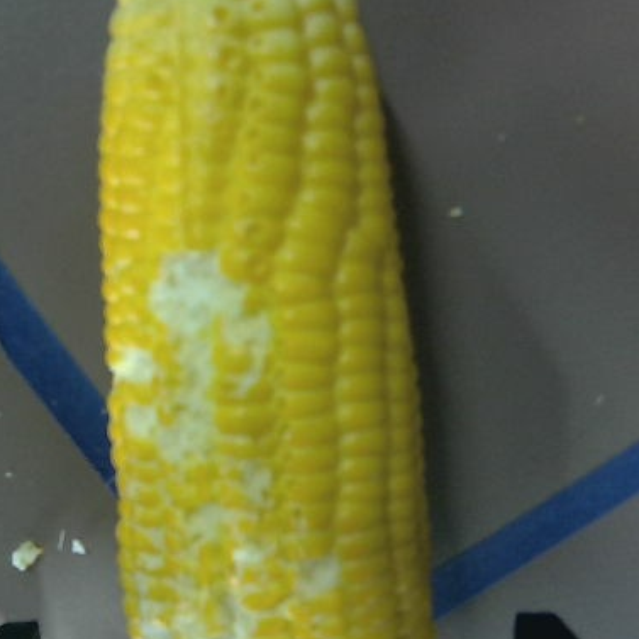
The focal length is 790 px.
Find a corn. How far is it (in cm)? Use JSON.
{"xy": [258, 368], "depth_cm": 10.6}
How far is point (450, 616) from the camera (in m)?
0.164
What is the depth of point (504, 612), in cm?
16.4
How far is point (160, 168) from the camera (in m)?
0.106
